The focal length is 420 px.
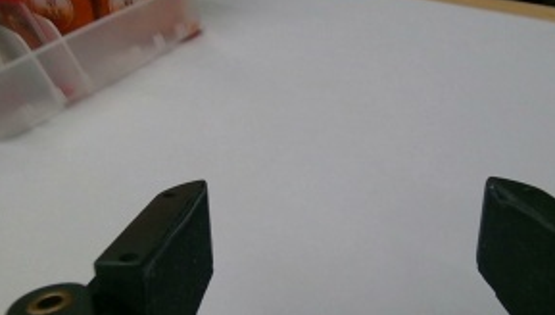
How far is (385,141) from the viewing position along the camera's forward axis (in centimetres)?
25.7

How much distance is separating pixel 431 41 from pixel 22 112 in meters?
0.327

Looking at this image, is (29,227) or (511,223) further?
(29,227)

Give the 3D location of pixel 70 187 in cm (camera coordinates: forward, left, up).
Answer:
(27.8, 13.2, -1.9)

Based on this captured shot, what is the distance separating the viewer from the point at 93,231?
9.53 inches

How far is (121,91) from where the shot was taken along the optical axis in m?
0.363

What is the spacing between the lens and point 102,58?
361 mm

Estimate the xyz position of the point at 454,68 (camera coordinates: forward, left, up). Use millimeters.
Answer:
(307, -133, 67)

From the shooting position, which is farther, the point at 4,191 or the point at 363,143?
the point at 4,191

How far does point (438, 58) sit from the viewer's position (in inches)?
12.64

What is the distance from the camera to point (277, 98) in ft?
1.035

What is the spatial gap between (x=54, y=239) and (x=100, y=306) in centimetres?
20.2

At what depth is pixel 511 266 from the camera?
3.26 inches

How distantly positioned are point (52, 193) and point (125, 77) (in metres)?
0.139

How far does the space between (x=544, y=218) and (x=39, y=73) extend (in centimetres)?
34.8

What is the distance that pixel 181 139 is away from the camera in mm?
296

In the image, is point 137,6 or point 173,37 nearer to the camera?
point 137,6
